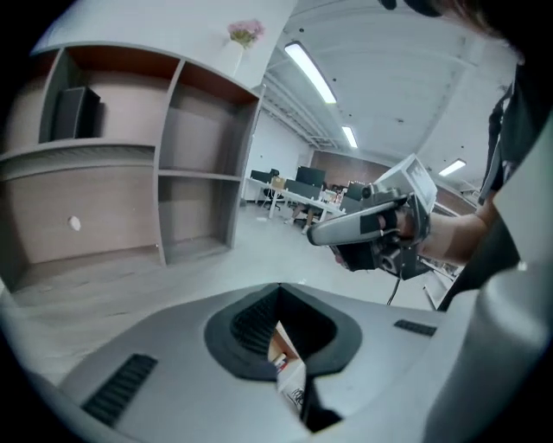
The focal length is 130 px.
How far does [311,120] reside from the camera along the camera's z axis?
8.934 feet

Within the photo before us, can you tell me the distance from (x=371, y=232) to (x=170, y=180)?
1.534ft

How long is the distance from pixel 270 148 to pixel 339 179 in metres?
2.575

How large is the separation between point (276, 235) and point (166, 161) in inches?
81.16

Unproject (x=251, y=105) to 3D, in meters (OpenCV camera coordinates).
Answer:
(-0.080, -0.350, 0.309)

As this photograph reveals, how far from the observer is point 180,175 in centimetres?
23.6

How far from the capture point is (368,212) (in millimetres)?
108

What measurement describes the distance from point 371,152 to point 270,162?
3361 millimetres

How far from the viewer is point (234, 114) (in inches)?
13.72

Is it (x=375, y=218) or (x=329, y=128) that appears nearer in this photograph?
(x=375, y=218)

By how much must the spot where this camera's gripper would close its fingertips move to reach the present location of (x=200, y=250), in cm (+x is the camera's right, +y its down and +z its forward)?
(-26.6, 4.3, 27.9)

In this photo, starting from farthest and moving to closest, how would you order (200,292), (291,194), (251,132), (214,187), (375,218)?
(291,194), (214,187), (251,132), (200,292), (375,218)

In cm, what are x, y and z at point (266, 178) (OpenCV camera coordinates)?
(-26.3, -95.2, 278.6)

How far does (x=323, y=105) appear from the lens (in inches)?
80.91

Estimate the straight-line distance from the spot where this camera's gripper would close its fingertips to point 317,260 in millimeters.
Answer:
1942

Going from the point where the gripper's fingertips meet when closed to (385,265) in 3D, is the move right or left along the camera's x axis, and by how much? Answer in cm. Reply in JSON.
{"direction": "right", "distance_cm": 13.2}

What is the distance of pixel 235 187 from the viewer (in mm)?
400

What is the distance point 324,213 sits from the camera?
2326 mm

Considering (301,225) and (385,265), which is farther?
(301,225)

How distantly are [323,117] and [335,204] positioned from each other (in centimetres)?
216.4

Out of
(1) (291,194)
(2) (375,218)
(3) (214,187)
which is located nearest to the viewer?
(2) (375,218)

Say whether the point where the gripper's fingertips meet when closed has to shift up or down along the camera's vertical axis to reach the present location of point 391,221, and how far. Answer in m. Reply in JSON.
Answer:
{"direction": "up", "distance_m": 0.053}

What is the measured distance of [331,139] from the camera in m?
3.504

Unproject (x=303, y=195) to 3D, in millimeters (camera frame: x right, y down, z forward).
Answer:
(475, -482, 2384)

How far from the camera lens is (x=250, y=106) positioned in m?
0.314

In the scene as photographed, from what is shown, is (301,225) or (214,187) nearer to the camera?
(214,187)

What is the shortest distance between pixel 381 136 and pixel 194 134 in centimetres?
390.1
